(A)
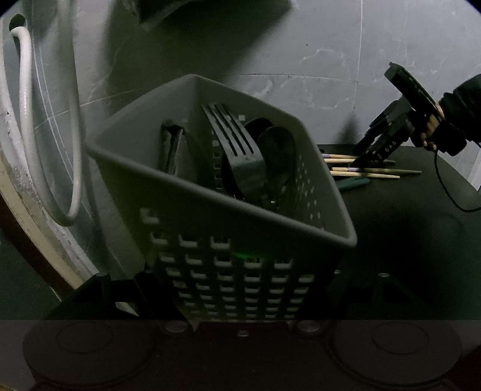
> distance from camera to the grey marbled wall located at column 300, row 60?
0.332 m from the camera.
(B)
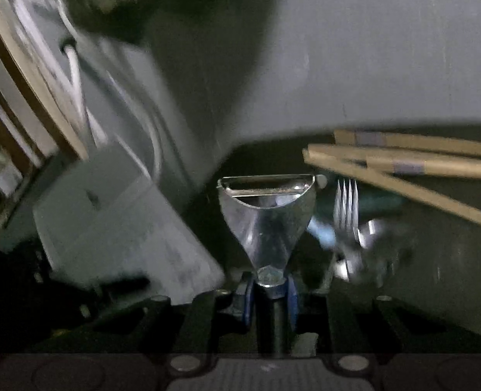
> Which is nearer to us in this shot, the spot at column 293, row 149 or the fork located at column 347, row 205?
That would be the fork located at column 347, row 205.
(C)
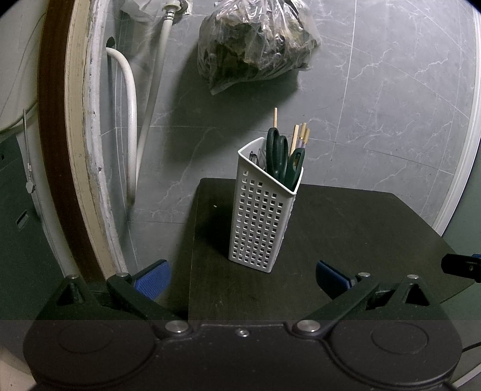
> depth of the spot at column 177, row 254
I'd say 0.758 m.
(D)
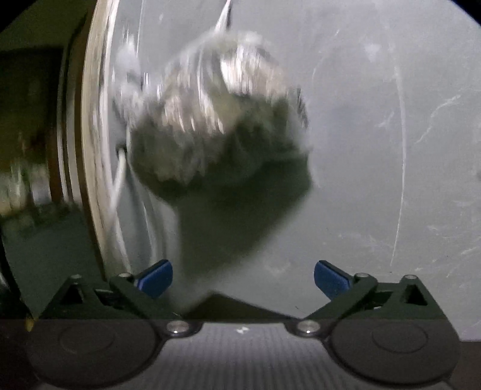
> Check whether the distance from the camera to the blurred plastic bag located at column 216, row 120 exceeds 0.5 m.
nope
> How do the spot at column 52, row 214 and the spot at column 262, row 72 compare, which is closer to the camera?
The spot at column 262, row 72.
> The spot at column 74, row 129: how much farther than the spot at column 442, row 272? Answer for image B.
About 0.345 m further away.
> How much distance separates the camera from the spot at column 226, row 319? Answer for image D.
Around 0.430 m.
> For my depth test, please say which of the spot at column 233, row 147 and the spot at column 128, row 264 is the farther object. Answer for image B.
The spot at column 233, row 147 is further.
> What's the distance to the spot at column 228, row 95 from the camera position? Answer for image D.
It's roughly 0.232 m from the lens.
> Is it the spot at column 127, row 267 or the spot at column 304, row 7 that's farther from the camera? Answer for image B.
The more distant is the spot at column 304, row 7.
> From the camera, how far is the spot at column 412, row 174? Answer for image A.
About 0.368 m from the camera.
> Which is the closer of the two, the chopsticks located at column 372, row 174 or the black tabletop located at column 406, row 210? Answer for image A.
Should be the black tabletop.
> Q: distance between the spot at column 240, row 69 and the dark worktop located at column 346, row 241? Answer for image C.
I get 0.402 m.
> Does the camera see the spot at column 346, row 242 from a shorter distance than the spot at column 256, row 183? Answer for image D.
yep
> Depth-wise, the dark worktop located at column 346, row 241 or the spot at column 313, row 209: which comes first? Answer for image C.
The nearer one is the dark worktop located at column 346, row 241.
